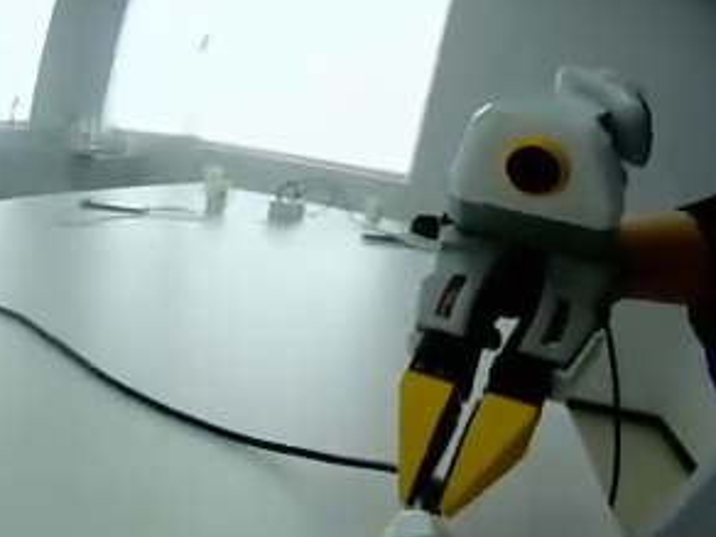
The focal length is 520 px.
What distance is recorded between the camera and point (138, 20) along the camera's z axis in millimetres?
2531

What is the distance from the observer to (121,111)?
2.624 metres

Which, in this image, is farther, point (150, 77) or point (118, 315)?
point (150, 77)

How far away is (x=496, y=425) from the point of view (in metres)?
0.177

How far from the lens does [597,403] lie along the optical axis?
2.414 m

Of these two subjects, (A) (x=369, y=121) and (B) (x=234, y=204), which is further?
(A) (x=369, y=121)

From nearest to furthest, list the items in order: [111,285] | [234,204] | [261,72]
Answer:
[111,285] → [234,204] → [261,72]

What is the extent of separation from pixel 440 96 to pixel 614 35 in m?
0.887

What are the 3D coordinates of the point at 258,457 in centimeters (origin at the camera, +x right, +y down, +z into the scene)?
(-6.6, 12.0, 31.6)

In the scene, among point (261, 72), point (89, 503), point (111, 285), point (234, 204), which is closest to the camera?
point (89, 503)

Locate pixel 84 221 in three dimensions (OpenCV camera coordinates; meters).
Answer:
(-0.557, -0.108, 0.953)

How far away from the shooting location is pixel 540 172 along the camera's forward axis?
204 millimetres

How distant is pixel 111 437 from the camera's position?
0.298 meters

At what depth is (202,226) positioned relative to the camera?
3.640 ft

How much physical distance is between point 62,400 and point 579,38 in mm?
2437

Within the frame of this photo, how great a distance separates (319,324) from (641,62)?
2.221 metres

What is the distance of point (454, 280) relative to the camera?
0.231 meters

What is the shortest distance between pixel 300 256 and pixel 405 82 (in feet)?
5.318

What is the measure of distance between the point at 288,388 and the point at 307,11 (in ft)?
7.792

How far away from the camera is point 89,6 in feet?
8.263

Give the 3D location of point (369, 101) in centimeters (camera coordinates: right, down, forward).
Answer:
(3.9, -78.6, 236.2)

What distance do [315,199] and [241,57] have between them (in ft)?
2.830

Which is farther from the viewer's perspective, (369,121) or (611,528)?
(369,121)
